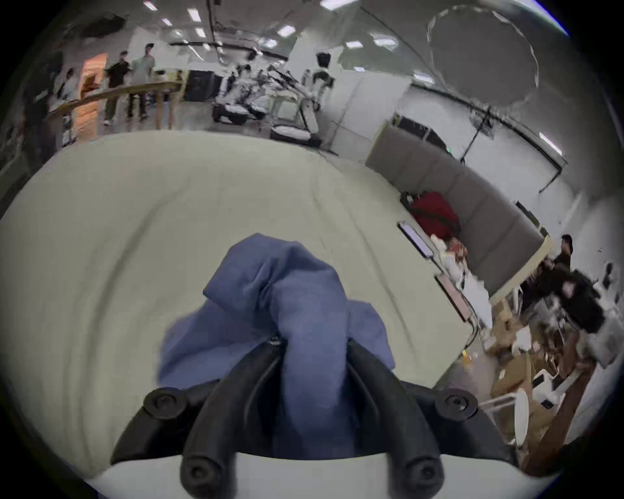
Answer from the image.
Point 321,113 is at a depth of 320.1 centimeters.
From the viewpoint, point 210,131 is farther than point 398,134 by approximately 129.4 centimeters.
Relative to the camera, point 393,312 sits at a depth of 29.7 centimeters.
